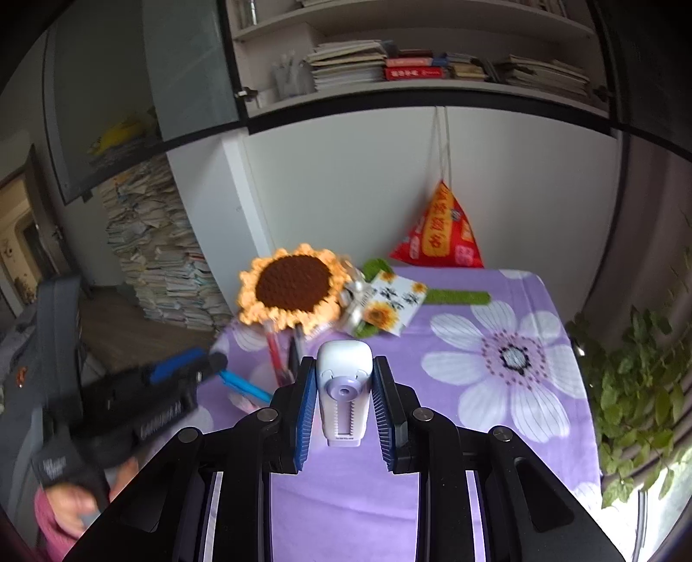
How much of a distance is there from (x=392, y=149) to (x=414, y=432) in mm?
621

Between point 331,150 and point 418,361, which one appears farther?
point 331,150

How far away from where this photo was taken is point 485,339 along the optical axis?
34.5 centimetres

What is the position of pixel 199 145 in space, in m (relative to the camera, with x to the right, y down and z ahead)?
(-0.391, -0.408, 0.563)

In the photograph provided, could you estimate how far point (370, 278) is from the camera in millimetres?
451

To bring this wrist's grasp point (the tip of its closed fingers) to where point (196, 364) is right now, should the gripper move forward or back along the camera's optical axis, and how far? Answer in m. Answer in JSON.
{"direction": "forward", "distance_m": 0.047}

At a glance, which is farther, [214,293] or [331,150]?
[214,293]

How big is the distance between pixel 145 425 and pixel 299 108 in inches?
27.40

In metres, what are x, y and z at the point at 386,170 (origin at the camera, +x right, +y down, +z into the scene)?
(0.104, -0.303, 0.589)

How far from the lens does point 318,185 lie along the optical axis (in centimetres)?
65.3

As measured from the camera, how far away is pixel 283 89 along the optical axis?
1.724 ft

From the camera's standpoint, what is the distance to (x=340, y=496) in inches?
8.59

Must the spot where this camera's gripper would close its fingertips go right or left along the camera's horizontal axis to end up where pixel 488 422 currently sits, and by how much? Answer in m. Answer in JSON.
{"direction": "right", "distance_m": 0.167}

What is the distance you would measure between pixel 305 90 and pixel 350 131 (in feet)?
0.597

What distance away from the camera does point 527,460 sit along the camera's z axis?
0.167ft

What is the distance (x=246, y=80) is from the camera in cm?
52.4

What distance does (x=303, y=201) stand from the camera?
69.2 centimetres

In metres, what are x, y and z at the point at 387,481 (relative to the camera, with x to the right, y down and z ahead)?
(0.046, 0.192, 0.225)

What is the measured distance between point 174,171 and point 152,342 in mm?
1072

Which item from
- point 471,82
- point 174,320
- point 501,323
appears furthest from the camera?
point 174,320

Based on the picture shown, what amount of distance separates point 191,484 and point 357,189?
2.212ft

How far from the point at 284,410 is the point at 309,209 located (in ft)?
2.241

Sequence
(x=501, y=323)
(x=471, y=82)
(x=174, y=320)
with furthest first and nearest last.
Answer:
(x=174, y=320) → (x=471, y=82) → (x=501, y=323)

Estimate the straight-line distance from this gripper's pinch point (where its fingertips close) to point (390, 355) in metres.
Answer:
0.241

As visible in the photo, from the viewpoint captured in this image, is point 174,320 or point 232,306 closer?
point 232,306

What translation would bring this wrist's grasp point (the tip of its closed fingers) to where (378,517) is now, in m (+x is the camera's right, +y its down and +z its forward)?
(0.033, 0.182, 0.065)

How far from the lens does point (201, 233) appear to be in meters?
0.758
